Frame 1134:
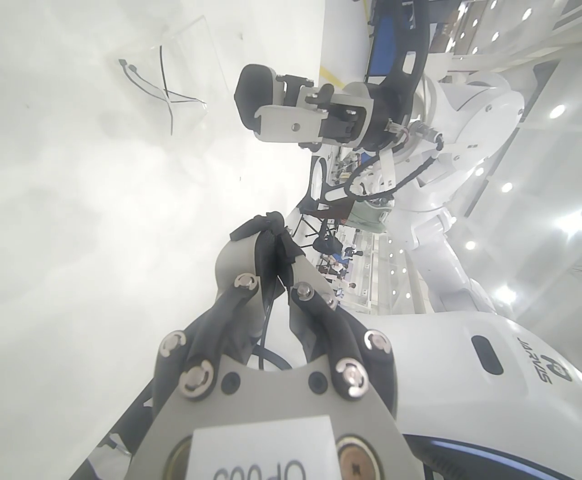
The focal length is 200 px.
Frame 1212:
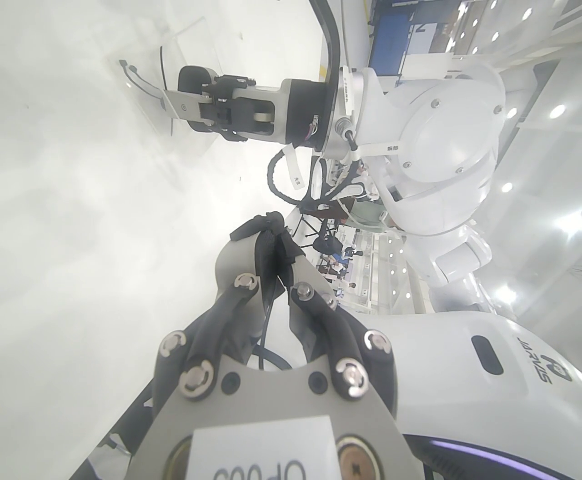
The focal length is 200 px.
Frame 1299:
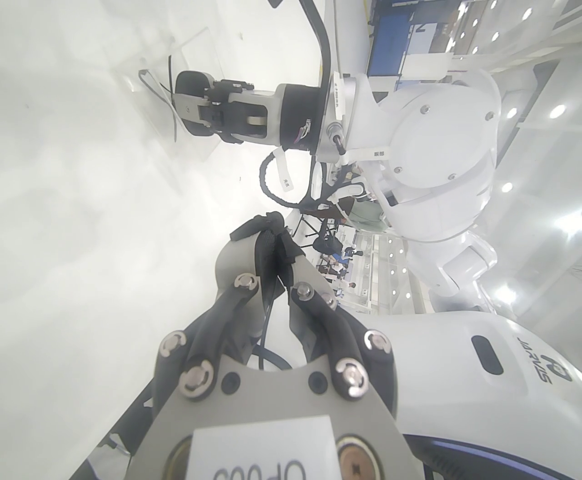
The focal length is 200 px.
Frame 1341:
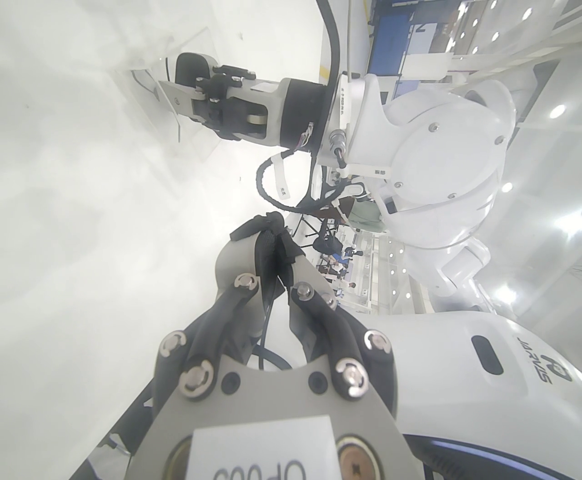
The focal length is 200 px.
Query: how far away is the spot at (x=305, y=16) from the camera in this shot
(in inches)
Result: 19.1 inches
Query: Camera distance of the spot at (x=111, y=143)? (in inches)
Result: 7.5 inches
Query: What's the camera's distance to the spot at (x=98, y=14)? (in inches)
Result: 6.4 inches
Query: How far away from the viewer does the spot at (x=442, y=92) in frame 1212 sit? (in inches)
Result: 5.9 inches
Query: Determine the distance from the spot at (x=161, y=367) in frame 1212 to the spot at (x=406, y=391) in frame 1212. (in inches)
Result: 16.9 inches
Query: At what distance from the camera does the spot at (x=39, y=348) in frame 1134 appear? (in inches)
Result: 6.9 inches
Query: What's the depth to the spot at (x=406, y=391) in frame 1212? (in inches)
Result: 13.4 inches
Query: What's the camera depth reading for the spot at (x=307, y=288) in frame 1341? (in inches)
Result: 3.5 inches
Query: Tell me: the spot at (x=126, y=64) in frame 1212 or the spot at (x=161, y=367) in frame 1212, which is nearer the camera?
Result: the spot at (x=161, y=367) in frame 1212
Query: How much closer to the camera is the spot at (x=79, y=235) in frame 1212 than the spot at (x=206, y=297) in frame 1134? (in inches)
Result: 7.5 inches
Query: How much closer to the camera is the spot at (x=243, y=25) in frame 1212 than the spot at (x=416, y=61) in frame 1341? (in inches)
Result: 165.1 inches
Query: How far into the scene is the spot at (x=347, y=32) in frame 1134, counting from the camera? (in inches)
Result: 125.2 inches
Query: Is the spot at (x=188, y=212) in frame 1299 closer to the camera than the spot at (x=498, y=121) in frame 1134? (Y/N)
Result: N
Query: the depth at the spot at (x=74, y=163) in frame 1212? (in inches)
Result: 6.7 inches
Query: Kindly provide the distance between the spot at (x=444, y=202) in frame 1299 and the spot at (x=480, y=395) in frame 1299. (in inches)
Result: 12.3 inches
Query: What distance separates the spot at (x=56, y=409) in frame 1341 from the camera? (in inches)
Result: 7.7 inches
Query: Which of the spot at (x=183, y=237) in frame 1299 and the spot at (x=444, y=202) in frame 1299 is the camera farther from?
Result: the spot at (x=183, y=237) in frame 1299
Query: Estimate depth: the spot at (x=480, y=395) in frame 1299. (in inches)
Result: 12.0 inches
